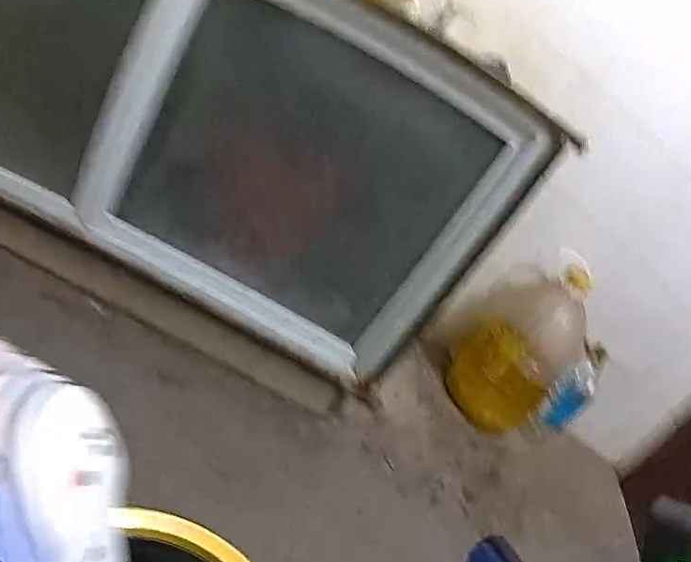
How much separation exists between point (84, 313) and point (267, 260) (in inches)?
14.57

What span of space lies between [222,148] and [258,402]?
19.58 inches

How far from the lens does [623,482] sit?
5.975 ft

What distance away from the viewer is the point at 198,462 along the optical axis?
3.006ft

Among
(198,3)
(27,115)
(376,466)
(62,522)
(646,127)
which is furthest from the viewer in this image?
(646,127)

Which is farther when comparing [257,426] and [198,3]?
[257,426]

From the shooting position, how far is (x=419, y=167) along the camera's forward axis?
942 mm

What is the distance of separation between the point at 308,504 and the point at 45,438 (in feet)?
2.726

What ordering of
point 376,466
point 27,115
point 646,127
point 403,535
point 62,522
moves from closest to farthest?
point 62,522, point 27,115, point 403,535, point 376,466, point 646,127

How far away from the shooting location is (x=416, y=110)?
35.33 inches

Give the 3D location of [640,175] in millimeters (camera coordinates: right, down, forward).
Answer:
(821, -321, 1442)

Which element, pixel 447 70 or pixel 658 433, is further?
pixel 658 433

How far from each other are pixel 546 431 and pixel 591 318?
39.4 centimetres

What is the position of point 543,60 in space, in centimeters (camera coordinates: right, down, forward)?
(51.3, -56.9, 134.1)

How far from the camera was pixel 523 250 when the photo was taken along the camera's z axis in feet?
5.188

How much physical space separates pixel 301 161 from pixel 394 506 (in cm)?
68.5

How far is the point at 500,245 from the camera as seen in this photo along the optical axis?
1.583m

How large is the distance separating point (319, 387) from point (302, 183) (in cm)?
41.8

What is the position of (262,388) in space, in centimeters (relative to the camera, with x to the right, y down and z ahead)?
(-16.9, 21.9, 115.8)

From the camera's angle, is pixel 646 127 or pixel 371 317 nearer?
pixel 371 317

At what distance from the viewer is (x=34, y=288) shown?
3.334ft

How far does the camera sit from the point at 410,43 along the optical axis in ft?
2.736

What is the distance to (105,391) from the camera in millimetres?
923
